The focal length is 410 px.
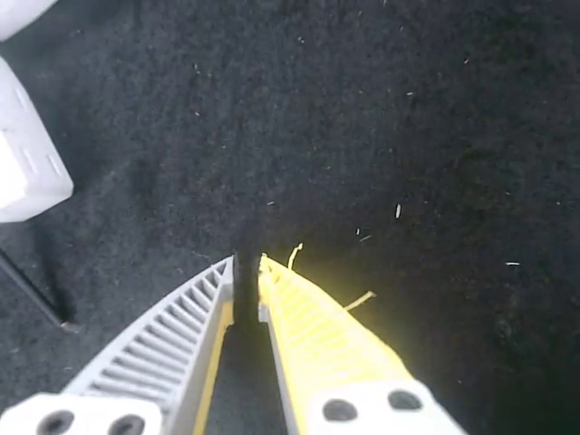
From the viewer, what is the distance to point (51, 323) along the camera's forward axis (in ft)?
0.43

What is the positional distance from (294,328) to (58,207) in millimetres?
87

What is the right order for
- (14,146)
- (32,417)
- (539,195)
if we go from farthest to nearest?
(539,195)
(14,146)
(32,417)

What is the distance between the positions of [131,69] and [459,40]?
0.10 meters

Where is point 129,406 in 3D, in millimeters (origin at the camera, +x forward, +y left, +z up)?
(70, 25, -33)

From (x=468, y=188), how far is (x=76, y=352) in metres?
0.13

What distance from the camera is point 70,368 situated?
0.13 m

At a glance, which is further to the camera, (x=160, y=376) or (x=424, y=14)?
(x=424, y=14)

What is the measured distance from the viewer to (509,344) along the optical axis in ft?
0.41

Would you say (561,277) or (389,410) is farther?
(561,277)

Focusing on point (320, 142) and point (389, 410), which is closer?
point (389, 410)

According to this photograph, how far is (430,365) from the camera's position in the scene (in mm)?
126

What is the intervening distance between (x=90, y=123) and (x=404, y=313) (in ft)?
0.38

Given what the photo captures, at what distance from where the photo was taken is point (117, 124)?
5.14 inches

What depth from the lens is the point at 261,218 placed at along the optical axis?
5.08 inches

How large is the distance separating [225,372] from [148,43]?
10.6 centimetres

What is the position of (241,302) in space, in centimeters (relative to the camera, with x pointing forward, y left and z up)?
(12.9, 1.2, -2.8)

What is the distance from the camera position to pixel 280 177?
5.08 inches

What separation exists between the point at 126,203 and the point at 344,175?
0.07m

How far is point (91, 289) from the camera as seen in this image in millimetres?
130

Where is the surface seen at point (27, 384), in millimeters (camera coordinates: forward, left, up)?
(131, 80, -55)

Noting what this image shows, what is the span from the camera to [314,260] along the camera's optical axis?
0.13 metres

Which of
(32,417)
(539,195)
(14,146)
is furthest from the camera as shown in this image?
(539,195)
